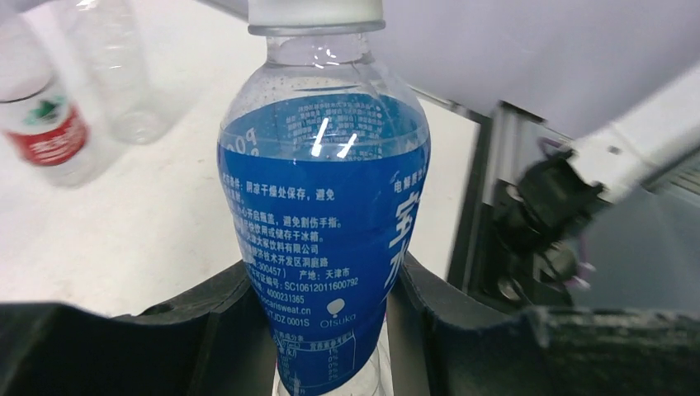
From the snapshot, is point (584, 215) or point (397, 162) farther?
point (584, 215)

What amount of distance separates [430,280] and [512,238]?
41.0 cm

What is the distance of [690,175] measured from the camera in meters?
0.71

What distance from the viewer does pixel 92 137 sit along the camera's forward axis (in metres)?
0.43

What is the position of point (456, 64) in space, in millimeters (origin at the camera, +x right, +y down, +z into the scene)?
(196, -249, 642)

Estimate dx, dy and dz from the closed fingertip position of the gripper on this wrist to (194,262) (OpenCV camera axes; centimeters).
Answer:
(-15.7, 4.7, 22.6)

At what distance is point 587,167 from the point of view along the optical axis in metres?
0.36

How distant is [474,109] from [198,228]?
550 millimetres

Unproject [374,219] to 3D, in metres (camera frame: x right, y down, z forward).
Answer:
(0.006, 0.004, 0.079)

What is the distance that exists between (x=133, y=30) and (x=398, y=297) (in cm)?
38.5

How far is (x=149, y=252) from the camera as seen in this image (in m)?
0.37

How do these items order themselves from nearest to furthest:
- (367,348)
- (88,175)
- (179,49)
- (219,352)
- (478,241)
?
1. (219,352)
2. (367,348)
3. (88,175)
4. (478,241)
5. (179,49)

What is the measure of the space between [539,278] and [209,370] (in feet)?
1.62

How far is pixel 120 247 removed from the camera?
14.37 inches

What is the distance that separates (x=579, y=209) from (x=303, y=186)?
0.38 metres

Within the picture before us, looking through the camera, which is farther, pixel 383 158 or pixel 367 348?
pixel 367 348

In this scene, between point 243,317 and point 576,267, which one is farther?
point 576,267

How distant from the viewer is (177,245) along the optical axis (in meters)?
0.38

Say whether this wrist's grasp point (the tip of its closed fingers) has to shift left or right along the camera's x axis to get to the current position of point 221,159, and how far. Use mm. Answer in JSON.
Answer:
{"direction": "left", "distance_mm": 24}

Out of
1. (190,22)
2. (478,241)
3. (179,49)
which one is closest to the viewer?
(478,241)

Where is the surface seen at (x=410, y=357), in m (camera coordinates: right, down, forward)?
(0.015, 0.036, 0.083)

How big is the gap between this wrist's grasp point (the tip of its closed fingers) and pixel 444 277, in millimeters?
329

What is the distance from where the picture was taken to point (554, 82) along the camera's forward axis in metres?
0.61

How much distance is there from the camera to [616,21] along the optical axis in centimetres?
51.7

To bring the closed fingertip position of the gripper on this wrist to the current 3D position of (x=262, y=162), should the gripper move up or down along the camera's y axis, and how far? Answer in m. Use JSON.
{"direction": "up", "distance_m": 0.025}

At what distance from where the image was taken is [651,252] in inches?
22.09

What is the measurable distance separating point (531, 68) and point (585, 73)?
8.4 cm
